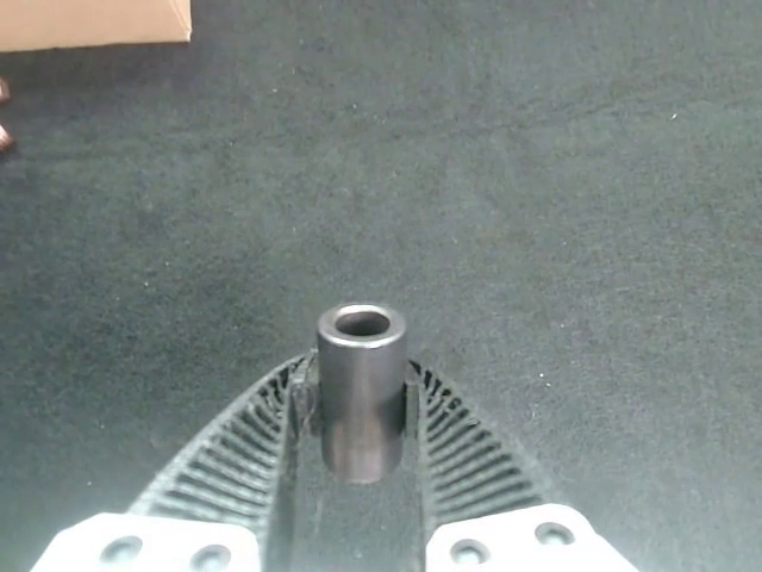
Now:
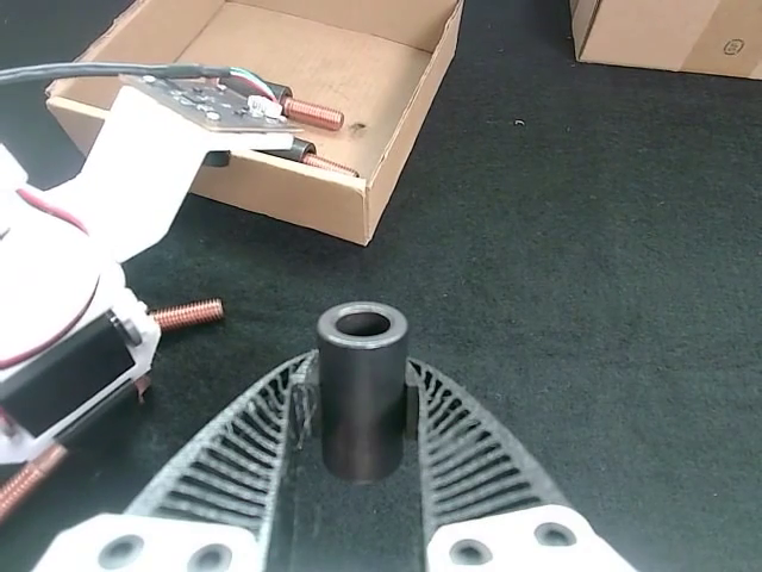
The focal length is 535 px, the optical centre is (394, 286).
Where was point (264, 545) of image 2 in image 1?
on the gripper
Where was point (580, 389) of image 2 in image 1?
[430, 166]
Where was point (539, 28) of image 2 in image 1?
out of view
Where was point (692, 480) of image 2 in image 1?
[543, 235]
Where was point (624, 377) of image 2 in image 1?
[474, 145]
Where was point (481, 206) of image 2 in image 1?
out of view
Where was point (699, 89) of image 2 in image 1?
out of view
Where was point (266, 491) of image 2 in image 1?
on the gripper
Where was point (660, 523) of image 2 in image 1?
[512, 280]
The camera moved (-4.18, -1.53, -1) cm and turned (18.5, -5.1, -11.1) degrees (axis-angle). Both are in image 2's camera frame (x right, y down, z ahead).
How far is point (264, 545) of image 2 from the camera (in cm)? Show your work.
In image 1: it moves with the camera, so can't triangulate
Depth by eye ≈ 7.7 cm
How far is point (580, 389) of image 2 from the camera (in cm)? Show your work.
In image 1: (430, 166)
Lens distortion: small
With the camera's turn undone = (430, 166) rotated by (-18.5, 5.1, 11.1) degrees = (483, 353)
Shift in x = 483 − 580 = -97 px
Pixels from centre = 483 − 394 = 89 px
Depth = (focal length × move right − pixels from centre × move ahead) ÷ shift = (535 × (-4.18) − 89 × (-1)) ÷ (-97) = (-2236.3 − (-89)) ÷ (-97) = -2147.3 ÷ (-97) = 22.1 cm
